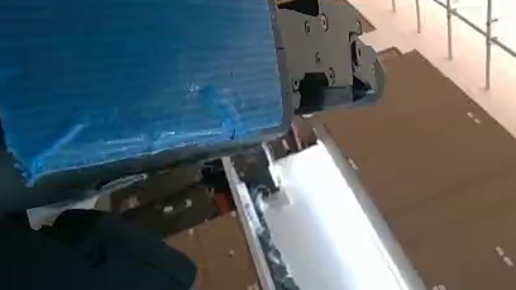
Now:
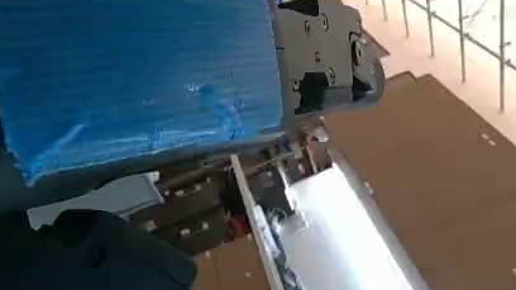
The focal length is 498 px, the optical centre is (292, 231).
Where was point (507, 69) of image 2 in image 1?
[494, 46]
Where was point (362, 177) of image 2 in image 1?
[346, 154]
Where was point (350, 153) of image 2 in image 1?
[335, 130]
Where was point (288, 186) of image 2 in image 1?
[273, 162]
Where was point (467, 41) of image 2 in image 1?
[454, 17]
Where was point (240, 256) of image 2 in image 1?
[225, 234]
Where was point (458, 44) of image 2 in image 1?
[445, 21]
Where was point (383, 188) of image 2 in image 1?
[369, 165]
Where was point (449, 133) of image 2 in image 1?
[435, 111]
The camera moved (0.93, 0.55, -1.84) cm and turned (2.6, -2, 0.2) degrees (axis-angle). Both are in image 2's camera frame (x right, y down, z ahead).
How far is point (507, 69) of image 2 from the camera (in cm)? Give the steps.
Same point in image 1: (494, 46)
Lens distortion: small
With the camera's turn undone = (494, 46) rotated by (-2.6, 2, -0.2) degrees = (511, 68)
Parallax in x = 511 − 507 = 4 px, too small to triangulate
Depth by eye ≈ 356.2 cm
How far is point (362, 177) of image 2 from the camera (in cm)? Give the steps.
Same point in image 1: (346, 154)
Lens distortion: small
With the camera's turn undone = (346, 154) rotated by (-2.6, 2, -0.2) degrees = (363, 176)
Parallax in x = 363 − 362 = 1 px, too small to triangulate
Depth by eye ≈ 309.0 cm
